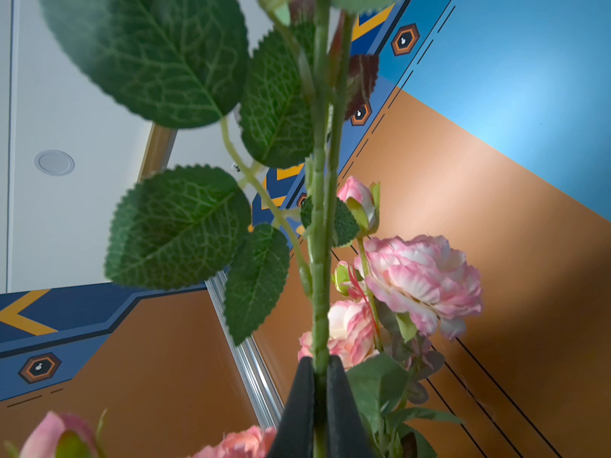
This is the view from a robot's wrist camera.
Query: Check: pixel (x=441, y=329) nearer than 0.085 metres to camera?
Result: nope
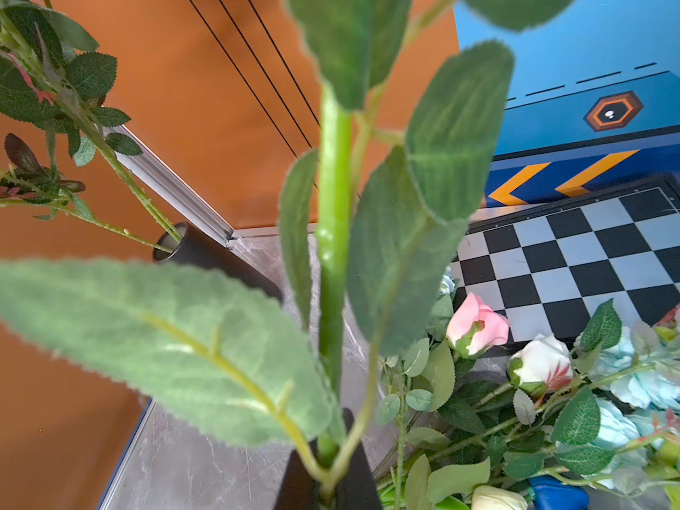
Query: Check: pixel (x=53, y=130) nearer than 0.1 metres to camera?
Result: nope
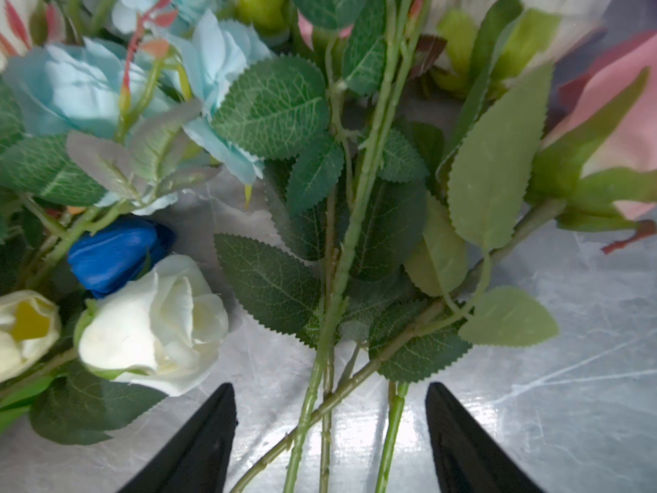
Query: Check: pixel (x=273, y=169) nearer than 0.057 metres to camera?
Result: nope
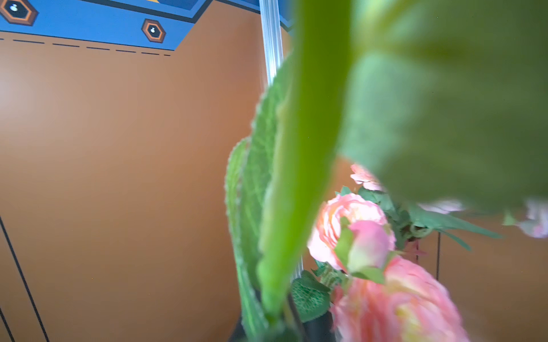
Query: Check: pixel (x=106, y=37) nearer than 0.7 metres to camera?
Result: yep
